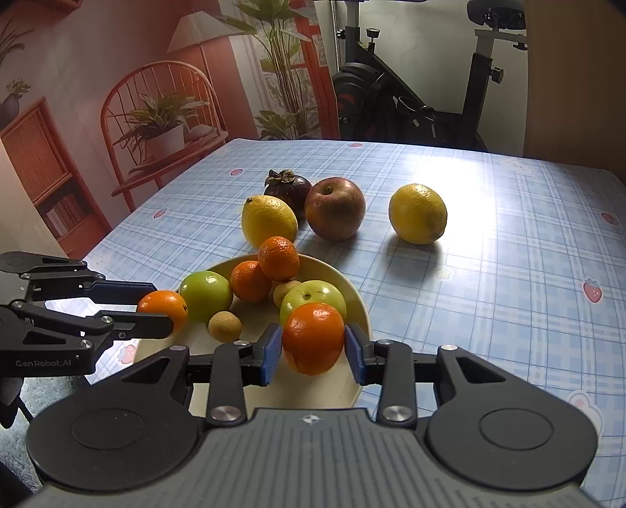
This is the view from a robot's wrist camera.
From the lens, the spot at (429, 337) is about 20.3 cm away.
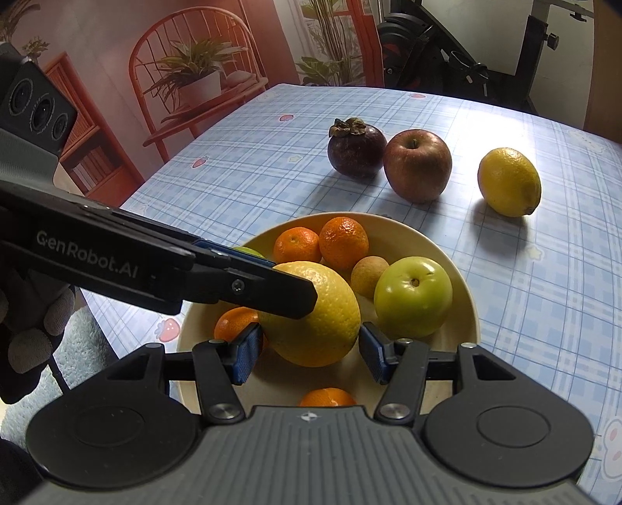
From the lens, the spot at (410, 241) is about 19.7 cm away.
